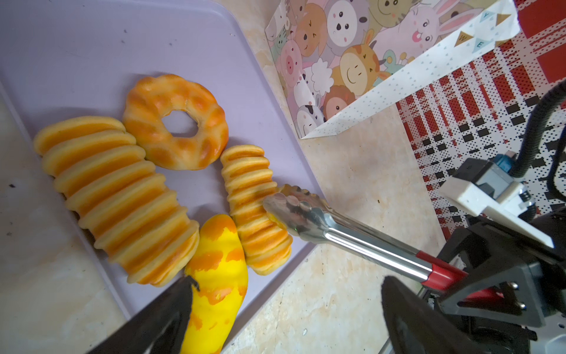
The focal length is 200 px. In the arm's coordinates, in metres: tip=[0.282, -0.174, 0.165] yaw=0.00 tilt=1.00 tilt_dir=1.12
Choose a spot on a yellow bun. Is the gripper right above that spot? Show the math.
Yellow bun: at (217, 276)
Spot straight below the gripper: (214, 278)
Error right in the image ≈ 0.003 m
Error up in the image ≈ 0.001 m
Image right, in the arm's axes = (cos(yaw), sin(yaw)) = (cos(0.00), sin(0.00)) = (1.000, 0.000)
Image up, in the arm's axes = (-sin(yaw), cos(yaw)) = (0.000, 1.000)
Move = error right × image right + error up × image up = 0.003 × (1.000, 0.000) + 0.001 × (0.000, 1.000) = (0.003, 0.001) m
New position = tip + move = (0.282, -0.174) + (0.003, 0.001) = (0.285, -0.173) m
Length of the move = √(0.003² + 0.001²) = 0.003 m
Lined up (within 0.02 m)? 0.003 < 0.02, so yes
